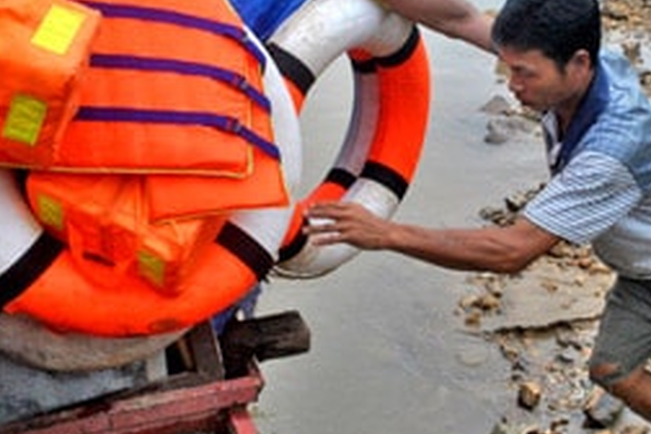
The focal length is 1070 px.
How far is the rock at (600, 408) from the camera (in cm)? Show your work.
Edge pixels: (610, 394), (590, 428)
True size ≈ 13.8 cm
Apparent size = √((610 − 590)² + (428 − 394)²) = 39 px
Distance from the camera = focal length × true size / apparent size = 1070 × 13.8 / 39 = 378.6 cm
